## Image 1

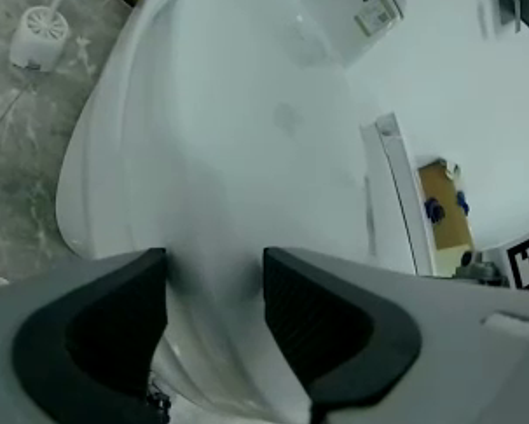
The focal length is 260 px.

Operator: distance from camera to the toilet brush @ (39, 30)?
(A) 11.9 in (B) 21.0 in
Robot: (A)
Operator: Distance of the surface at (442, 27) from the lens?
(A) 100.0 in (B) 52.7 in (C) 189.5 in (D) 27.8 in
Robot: (D)
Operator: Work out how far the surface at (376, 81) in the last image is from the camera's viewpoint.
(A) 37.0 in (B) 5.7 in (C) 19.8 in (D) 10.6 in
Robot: (A)
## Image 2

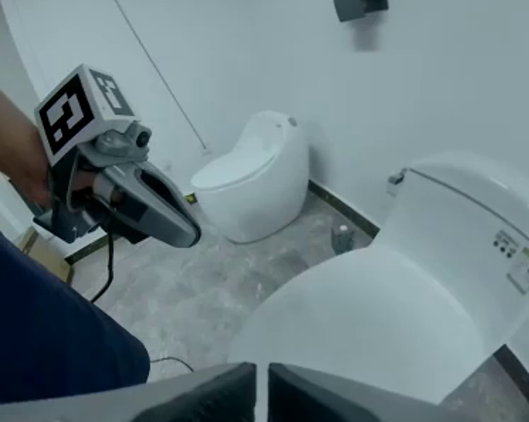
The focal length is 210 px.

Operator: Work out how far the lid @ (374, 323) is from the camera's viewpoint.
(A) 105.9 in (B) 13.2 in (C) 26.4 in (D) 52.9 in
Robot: (B)
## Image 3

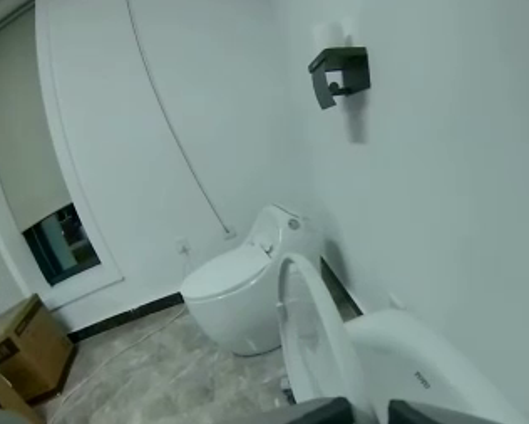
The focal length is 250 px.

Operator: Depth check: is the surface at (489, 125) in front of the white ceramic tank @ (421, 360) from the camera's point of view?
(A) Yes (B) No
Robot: (B)
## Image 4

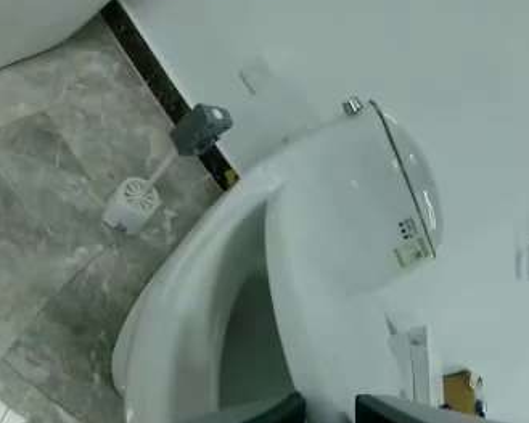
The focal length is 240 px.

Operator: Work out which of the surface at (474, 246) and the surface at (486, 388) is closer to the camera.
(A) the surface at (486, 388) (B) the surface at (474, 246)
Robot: (B)
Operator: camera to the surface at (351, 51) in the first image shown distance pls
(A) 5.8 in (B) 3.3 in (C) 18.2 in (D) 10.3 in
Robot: (C)
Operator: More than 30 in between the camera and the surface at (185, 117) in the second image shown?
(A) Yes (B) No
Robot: (A)
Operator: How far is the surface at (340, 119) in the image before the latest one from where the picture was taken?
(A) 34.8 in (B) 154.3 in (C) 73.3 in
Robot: (A)
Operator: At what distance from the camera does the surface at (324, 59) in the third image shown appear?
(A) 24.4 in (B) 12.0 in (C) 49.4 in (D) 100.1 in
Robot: (A)
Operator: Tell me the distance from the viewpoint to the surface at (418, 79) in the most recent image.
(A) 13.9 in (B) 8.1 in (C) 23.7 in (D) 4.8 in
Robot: (C)
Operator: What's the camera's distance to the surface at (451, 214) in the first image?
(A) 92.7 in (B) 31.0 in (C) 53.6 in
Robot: (C)
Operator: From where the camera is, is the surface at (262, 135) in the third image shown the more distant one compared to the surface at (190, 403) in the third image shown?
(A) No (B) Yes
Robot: (B)
